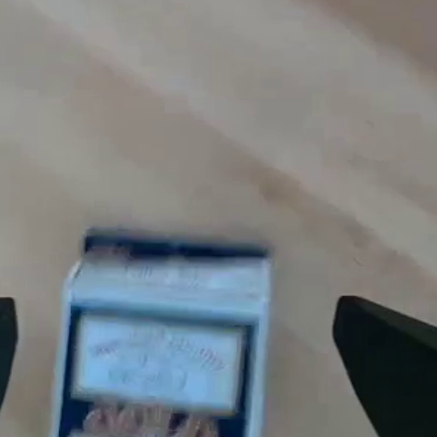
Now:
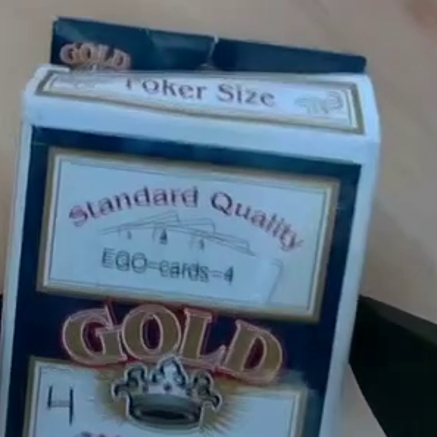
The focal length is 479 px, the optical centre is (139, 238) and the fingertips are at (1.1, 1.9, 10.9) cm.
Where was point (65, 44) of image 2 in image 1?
[91, 245]
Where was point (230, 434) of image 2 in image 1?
out of view
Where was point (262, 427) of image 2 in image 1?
out of view
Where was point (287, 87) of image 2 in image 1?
[217, 270]
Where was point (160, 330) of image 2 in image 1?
[143, 418]
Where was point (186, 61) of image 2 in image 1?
[162, 250]
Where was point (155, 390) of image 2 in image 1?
out of view
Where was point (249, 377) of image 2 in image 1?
out of view
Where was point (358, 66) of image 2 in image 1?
[261, 254]
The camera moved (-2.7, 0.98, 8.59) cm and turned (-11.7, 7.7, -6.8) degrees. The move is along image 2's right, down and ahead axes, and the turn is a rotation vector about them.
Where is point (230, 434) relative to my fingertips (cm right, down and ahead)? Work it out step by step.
Same point in image 1: out of view, so can't triangulate
Depth ≈ 9.1 cm
Right of the camera = (x − centre x) × depth ÷ focal length = (230 − 139) × 9.1 ÷ 479 = 1.7 cm
Down from the camera = (y − centre y) × depth ÷ focal length = (434 − 238) × 9.1 ÷ 479 = 3.7 cm
From the fingertips = (right, down, depth) − fingertips = (1.7, 3.7, 9.1) − (1.1, 1.9, 10.9) = (0.6, 1.8, -1.8) cm
Would the fingertips close on that exact spot? maybe
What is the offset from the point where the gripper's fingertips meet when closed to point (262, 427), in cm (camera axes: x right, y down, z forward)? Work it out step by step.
Same point in image 1: out of view, so can't triangulate
Depth ≈ 9.1 cm
Right of the camera = (x − centre x) × depth ÷ focal length = (262 − 139) × 9.1 ÷ 479 = 2.3 cm
Down from the camera = (y − centre y) × depth ÷ focal length = (427 − 238) × 9.1 ÷ 479 = 3.6 cm
From the fingertips = (right, down, depth) − fingertips = (2.3, 3.6, 9.1) − (1.1, 1.9, 10.9) = (1.2, 1.7, -1.8) cm
Would the fingertips close on that exact spot? yes
